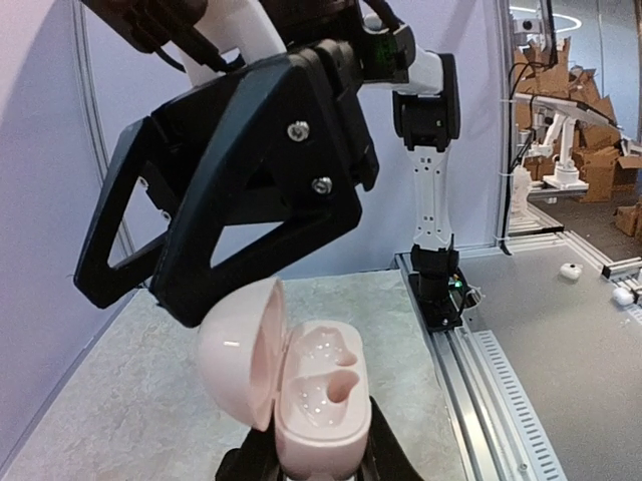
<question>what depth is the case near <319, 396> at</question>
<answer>7.3 centimeters</answer>
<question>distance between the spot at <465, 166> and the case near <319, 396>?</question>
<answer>80.8 centimeters</answer>
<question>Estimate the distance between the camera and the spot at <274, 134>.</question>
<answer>9.4 centimeters</answer>
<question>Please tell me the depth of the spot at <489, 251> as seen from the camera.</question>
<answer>82.1 centimeters</answer>
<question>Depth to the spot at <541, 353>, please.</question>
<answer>47.8 centimeters</answer>
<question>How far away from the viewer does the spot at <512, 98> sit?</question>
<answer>67.7 centimeters</answer>
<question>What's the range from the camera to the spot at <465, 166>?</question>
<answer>76.8 centimeters</answer>
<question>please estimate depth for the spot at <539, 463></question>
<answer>30.4 centimeters</answer>
